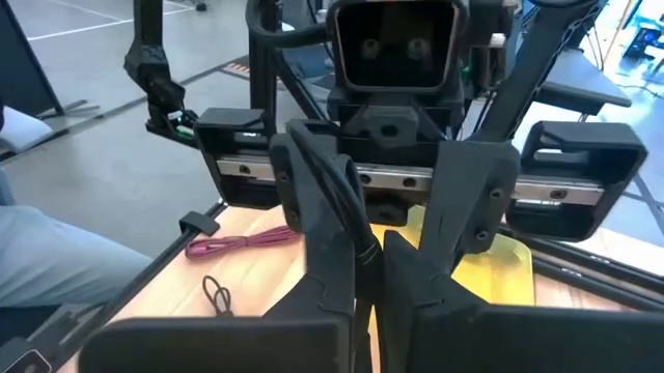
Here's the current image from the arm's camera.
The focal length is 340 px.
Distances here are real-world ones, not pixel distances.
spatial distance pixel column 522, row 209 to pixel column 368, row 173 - 0.078 metres
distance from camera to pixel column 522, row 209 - 0.163 metres
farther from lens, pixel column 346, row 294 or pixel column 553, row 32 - pixel column 553, row 32
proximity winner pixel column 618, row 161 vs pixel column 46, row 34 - pixel column 618, row 161
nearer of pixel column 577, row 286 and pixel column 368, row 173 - pixel column 368, row 173
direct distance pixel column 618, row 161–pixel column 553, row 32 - 0.327 metres
